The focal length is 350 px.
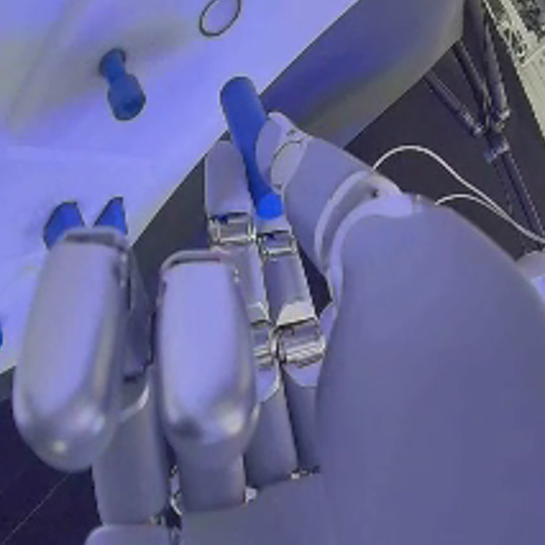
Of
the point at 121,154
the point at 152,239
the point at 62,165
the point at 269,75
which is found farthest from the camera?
the point at 152,239

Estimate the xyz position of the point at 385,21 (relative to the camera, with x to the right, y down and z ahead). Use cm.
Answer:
(9.4, -18.5, 27.0)

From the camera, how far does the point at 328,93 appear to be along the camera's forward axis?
1.116 ft

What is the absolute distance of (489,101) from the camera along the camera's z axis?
1.772ft

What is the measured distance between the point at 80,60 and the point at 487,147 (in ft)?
2.21

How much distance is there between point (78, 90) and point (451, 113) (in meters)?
0.65

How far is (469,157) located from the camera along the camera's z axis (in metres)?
0.58

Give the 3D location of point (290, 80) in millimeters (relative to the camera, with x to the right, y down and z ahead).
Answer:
(10, -122, 259)

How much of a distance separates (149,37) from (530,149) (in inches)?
56.67

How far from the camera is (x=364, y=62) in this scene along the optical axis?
331 millimetres

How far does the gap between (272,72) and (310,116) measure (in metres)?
0.14

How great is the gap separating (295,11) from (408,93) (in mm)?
500

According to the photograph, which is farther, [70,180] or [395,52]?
[395,52]

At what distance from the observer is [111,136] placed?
16.3 cm

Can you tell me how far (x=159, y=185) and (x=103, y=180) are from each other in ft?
0.21

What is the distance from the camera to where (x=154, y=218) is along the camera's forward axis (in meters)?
0.29

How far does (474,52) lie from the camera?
0.54m

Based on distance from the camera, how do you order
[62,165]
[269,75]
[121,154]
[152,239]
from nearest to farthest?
[62,165]
[121,154]
[269,75]
[152,239]

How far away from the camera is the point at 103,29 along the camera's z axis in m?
0.11

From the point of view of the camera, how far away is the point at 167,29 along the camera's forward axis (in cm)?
13.1

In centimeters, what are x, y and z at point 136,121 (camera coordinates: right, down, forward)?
(-7.1, -6.0, 16.8)

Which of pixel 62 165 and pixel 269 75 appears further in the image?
pixel 269 75

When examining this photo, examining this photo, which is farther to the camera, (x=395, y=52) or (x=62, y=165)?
(x=395, y=52)
